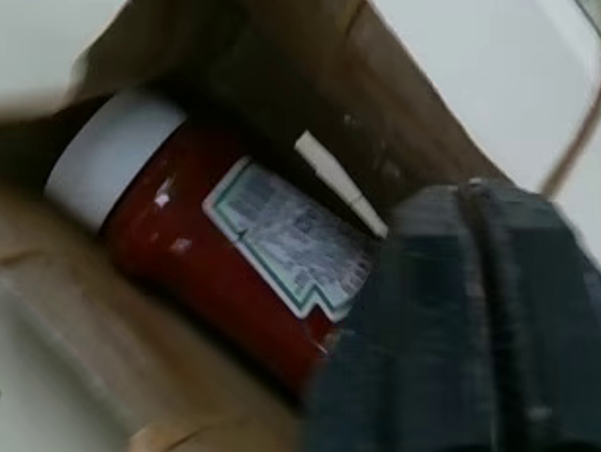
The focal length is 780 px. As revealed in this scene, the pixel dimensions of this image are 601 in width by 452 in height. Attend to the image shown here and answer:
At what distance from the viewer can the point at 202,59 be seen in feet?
0.896

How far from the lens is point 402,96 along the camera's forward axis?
0.807 feet

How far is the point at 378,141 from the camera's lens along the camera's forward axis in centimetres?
25.7

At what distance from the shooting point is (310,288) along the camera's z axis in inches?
10.25

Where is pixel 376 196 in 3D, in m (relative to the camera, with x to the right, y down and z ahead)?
(0.027, -0.011, 0.275)

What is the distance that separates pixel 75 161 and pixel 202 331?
0.070 meters

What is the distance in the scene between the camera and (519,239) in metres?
0.075

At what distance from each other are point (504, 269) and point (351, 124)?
0.634 ft

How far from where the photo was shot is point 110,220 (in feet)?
0.870

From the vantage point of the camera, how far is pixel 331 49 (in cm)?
24.8

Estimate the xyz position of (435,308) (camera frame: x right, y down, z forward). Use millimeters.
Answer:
(12, 7, 69)

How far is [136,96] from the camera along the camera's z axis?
0.269m

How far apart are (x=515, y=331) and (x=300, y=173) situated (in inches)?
8.92

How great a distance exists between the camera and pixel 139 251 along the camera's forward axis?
260mm

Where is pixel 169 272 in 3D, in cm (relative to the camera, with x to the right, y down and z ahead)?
(-4.2, 1.4, 26.0)
